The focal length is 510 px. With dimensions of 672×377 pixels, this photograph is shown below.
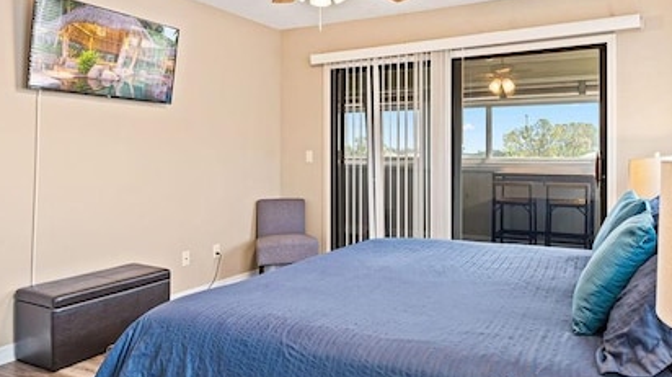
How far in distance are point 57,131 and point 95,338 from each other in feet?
4.38

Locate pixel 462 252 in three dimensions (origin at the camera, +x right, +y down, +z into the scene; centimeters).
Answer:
(72, 36, 286)

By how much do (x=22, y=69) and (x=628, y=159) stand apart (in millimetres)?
4067

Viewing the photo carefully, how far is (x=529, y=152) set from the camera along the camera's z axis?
4.45 m

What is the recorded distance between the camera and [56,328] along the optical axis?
122 inches

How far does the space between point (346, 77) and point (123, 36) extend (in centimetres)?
194

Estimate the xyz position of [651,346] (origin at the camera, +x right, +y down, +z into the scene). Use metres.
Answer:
(0.81, 0.41, 1.24)

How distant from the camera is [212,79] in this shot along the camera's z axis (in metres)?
4.58

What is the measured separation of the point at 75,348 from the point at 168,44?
218 centimetres

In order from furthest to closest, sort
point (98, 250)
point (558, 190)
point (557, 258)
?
point (558, 190) → point (98, 250) → point (557, 258)

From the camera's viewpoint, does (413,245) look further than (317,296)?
Yes

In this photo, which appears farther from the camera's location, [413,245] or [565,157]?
[565,157]

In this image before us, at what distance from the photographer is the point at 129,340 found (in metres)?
1.99

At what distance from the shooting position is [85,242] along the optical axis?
372cm

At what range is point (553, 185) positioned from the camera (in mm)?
4498

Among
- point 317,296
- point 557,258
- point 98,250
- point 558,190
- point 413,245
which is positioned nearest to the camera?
point 317,296

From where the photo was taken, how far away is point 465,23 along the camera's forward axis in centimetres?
421

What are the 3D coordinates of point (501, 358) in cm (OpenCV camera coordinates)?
(46, 47, 139)

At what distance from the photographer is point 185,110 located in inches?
172

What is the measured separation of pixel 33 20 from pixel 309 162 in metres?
2.56

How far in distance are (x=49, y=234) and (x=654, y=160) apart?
3.73 m

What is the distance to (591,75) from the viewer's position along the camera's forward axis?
3.94m
